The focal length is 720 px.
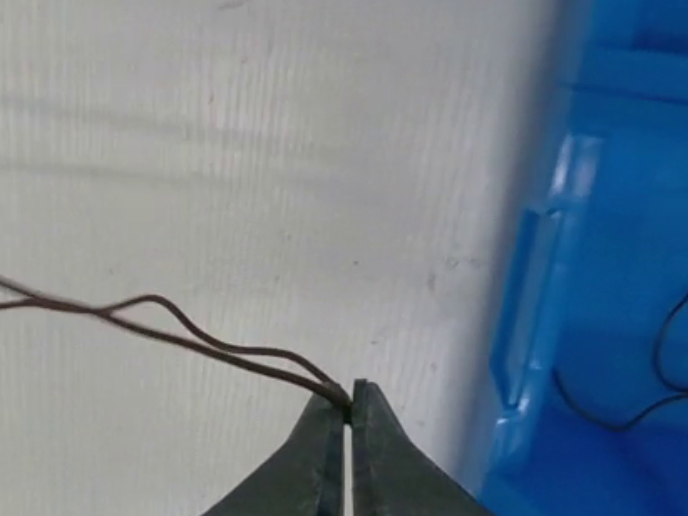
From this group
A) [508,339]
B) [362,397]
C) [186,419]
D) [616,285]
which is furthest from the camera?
[186,419]

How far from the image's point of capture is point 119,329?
1.023 ft

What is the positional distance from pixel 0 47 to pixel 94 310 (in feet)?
0.36

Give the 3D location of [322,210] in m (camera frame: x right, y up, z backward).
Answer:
(-0.009, 0.019, -0.296)

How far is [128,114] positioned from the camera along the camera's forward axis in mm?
288

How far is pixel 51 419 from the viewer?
325 mm

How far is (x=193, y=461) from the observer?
1.081 ft

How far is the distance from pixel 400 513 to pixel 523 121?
0.762ft

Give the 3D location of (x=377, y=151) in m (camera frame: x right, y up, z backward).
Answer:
(0.013, 0.042, -0.289)

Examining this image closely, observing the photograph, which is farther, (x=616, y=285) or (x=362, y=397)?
(x=616, y=285)

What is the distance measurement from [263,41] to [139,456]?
192mm

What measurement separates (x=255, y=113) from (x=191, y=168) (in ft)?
0.11

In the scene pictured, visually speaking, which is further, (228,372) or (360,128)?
(228,372)

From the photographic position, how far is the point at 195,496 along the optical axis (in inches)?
13.17

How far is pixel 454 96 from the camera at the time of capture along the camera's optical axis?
0.929 feet

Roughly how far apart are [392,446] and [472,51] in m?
0.21

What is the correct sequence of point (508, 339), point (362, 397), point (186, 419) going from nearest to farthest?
point (362, 397), point (508, 339), point (186, 419)

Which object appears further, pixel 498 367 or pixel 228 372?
pixel 228 372

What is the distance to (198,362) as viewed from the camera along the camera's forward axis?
316 mm

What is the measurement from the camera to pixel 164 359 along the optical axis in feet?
1.03

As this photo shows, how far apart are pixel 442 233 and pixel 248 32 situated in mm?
109

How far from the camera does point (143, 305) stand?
1.013 ft

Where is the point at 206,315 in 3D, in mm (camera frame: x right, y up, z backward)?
(-60, -25, -310)
